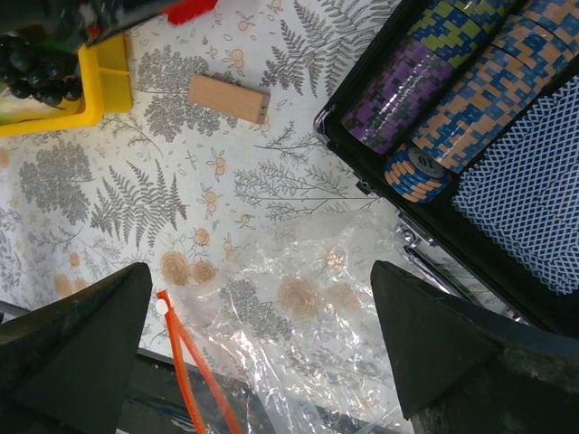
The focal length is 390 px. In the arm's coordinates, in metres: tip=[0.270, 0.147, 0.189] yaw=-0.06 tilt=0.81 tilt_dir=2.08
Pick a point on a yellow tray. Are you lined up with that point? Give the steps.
Yellow tray: at (102, 58)
Where the gripper would land, going straight down: (378, 200)
Error right in the image ~ -0.252 m
Error up in the image ~ 0.122 m
Image right, in the arm's axes = (cos(yaw), sin(yaw)) = (cos(-0.06), sin(-0.06)) = (0.998, -0.060)
Image up, in the arm's axes = (-sin(yaw), cos(yaw)) = (0.060, 0.998)
Move = error right * image right + error up * image up = -0.252 * (0.998, -0.060) + 0.122 * (0.060, 0.998) = (-0.244, 0.137) m
Goal = tip + move = (0.270, 0.147) + (-0.244, 0.137) = (0.026, 0.284) m
Length of the move = sqrt((-0.244)**2 + 0.137**2) = 0.280 m
Lined up (within 0.02 m)? 0.280 >= 0.02, so no
